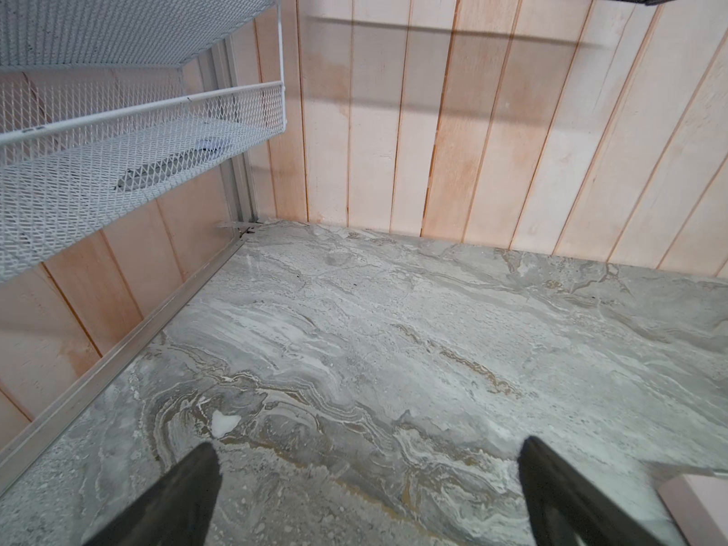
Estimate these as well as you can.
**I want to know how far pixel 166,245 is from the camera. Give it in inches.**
~15 inches.

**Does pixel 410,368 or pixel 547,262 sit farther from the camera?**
Pixel 547,262.

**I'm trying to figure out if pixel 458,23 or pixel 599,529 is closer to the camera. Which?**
Pixel 599,529.

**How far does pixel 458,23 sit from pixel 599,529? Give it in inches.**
~17 inches.

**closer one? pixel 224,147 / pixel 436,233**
Pixel 224,147.

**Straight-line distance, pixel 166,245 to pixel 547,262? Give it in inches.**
~19 inches.

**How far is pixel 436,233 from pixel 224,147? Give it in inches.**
~12 inches.

